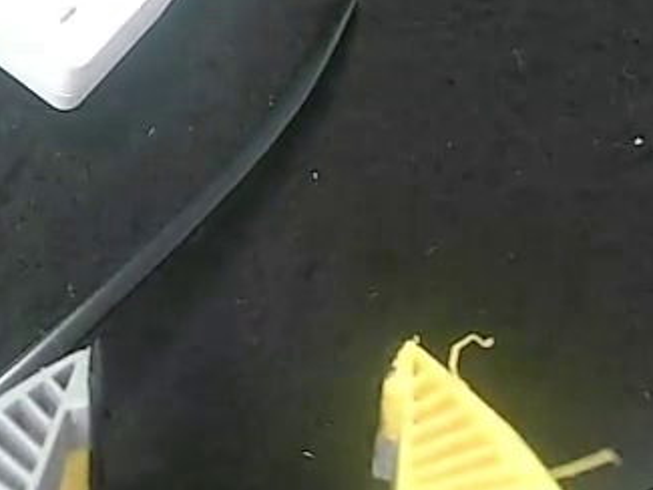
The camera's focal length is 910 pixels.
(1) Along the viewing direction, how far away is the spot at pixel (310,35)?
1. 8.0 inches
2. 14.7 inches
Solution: 1
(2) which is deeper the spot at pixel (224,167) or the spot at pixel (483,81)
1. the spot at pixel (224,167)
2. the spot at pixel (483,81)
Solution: 2
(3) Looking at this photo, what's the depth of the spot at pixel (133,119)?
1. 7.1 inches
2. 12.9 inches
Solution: 1
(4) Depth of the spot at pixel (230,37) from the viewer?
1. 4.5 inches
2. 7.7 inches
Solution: 2
